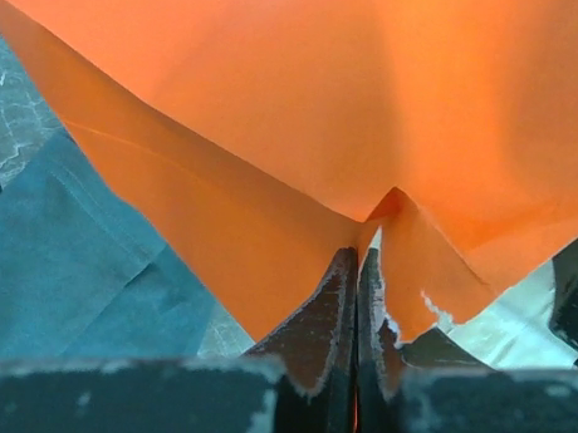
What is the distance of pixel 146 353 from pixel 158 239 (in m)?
0.06

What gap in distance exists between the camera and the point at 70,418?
0.03 meters

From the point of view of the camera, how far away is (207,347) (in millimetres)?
329

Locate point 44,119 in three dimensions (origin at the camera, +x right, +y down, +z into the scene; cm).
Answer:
(-12.9, -5.2, 30.9)

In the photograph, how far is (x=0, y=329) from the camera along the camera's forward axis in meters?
0.27

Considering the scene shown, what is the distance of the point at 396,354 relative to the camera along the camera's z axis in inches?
3.16

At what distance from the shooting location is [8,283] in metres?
0.27

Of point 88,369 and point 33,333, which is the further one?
point 33,333

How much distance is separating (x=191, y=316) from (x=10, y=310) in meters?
0.09

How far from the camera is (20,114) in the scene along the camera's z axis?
306mm

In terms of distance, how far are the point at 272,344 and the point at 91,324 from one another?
228 millimetres

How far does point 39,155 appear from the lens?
0.29 metres

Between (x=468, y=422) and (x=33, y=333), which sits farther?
(x=33, y=333)

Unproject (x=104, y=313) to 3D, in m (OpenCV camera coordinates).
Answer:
(-0.093, 0.049, 0.297)

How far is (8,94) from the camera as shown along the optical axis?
30.5 cm

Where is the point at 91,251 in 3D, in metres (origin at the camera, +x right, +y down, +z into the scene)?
(-0.100, 0.018, 0.297)

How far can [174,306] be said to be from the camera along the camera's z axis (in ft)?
1.03
